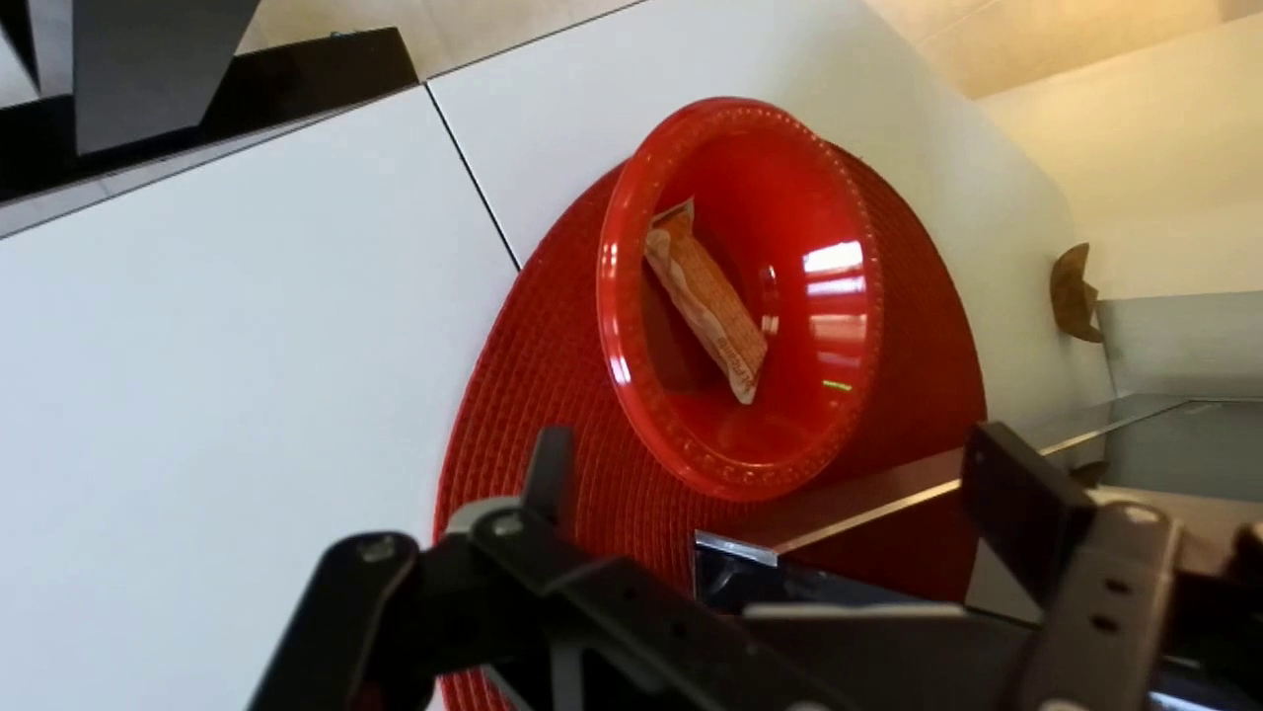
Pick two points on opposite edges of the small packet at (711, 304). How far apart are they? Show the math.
True size ≈ 2.4 cm
Opposite edges: (684, 319), (736, 292)
Size in pixels = √((736 - 684)² + (319 - 292)²) = 59 px
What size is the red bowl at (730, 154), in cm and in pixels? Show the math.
True size ≈ 14.3 cm
Opposite edges: (739, 99), (739, 500)
Size in pixels = 500 - 99 = 401 px
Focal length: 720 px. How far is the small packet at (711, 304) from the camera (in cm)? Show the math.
Depth = focal length × true size / size in pixels = 720 × 2.4 / 59 = 29.3 cm
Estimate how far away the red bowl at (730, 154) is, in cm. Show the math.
Depth = focal length × true size / size in pixels = 720 × 14.3 / 401 = 25.7 cm
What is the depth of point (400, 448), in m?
0.232
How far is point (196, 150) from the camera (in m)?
0.699
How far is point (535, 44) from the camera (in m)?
0.261
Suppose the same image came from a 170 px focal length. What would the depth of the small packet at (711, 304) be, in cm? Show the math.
Depth = focal length × true size / size in pixels = 170 × 2.4 / 59 = 6.9 cm
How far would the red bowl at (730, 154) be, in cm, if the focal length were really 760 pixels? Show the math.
Depth = focal length × true size / size in pixels = 760 × 14.3 / 401 = 27.1 cm
